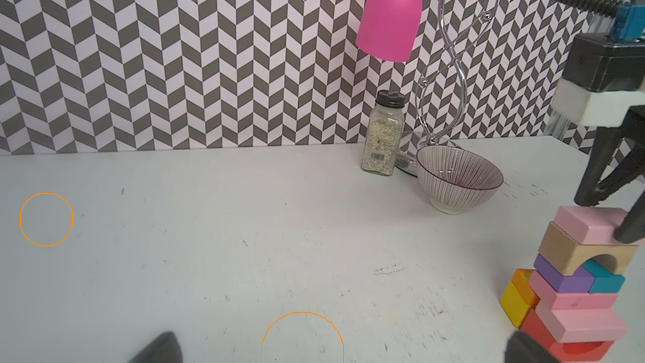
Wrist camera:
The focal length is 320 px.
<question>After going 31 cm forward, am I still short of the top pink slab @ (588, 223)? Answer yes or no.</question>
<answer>no</answer>
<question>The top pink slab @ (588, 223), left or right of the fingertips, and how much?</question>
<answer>right: 19.2 cm</answer>
